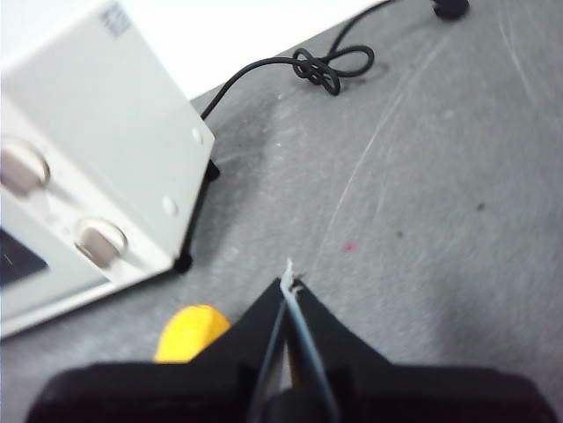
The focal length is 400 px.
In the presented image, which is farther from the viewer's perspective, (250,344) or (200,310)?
(200,310)

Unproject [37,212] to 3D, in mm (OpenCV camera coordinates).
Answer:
(-183, 2, 290)

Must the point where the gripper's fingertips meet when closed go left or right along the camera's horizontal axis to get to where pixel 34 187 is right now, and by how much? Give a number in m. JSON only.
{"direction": "left", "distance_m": 0.169}

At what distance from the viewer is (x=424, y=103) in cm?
37.3

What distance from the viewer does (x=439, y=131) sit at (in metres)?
0.331

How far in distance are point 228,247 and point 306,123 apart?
18.6 cm

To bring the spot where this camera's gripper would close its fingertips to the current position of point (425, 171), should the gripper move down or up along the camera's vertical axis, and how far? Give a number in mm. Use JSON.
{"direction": "up", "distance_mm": 59}

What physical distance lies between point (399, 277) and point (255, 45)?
1.924 feet

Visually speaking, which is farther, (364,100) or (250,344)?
(364,100)

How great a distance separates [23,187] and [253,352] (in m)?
0.243

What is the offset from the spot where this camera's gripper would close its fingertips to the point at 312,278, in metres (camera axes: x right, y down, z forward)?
(0.016, 0.019, 0.159)

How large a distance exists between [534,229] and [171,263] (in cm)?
25.9

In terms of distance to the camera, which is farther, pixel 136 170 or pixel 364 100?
pixel 364 100

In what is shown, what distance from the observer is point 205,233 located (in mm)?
396

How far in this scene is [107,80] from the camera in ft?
1.069

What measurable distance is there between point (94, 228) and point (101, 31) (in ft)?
0.570

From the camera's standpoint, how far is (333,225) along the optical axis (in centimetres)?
31.2

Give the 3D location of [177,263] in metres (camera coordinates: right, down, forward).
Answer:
(-0.100, 0.048, 0.355)

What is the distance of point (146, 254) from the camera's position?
12.46 inches

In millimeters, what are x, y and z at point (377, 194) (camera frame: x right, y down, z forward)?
(70, -12, 312)

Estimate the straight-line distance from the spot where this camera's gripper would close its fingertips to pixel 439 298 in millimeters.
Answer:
133

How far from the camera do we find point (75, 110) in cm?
28.2

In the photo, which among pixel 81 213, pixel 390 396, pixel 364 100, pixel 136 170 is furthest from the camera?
pixel 364 100

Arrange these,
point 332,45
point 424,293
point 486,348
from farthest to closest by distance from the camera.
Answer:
1. point 332,45
2. point 424,293
3. point 486,348

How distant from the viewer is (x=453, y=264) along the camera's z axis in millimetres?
235

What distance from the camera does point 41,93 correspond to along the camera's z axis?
0.259 m

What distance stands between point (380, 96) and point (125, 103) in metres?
0.253
